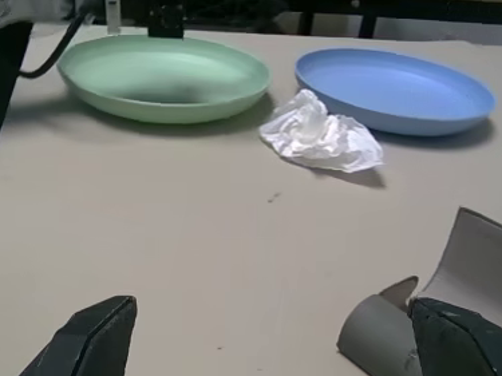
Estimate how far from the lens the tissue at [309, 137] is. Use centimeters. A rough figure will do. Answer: 40 centimeters.
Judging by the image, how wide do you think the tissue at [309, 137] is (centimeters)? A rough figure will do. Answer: 5 centimeters.
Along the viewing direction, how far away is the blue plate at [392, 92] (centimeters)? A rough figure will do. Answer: 52 centimeters.
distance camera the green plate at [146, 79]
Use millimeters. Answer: 491 millimeters.
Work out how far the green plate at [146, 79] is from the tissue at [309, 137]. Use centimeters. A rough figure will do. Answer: 18 centimeters.
